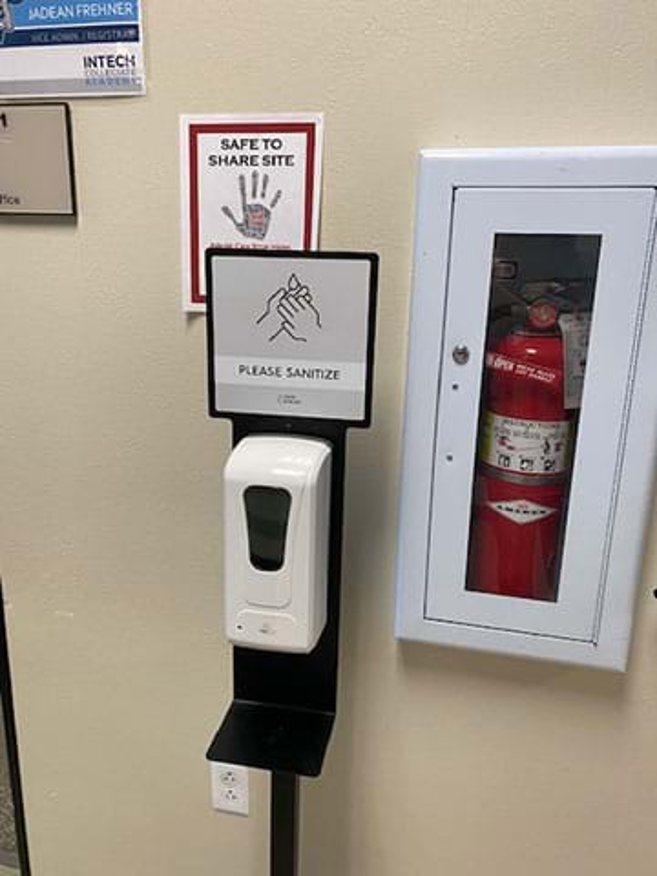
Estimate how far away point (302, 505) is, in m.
0.71
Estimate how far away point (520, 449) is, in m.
0.82
